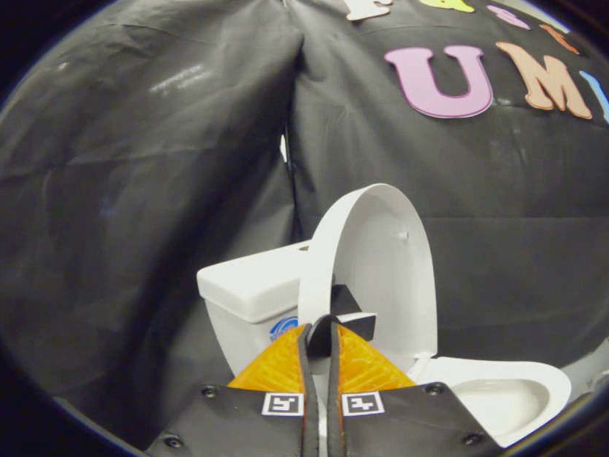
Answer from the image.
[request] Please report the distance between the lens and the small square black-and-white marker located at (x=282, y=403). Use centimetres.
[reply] That's 5.9 centimetres.
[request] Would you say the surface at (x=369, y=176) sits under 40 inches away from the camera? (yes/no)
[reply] Yes
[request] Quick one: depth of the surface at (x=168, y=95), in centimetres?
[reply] Close to 35.0 centimetres.
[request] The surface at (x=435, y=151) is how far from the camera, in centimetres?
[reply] The depth is 53.3 centimetres.
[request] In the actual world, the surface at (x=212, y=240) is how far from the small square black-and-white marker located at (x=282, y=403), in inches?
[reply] Around 17.8 inches, point to point.
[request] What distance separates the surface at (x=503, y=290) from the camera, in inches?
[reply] Its depth is about 18.7 inches.
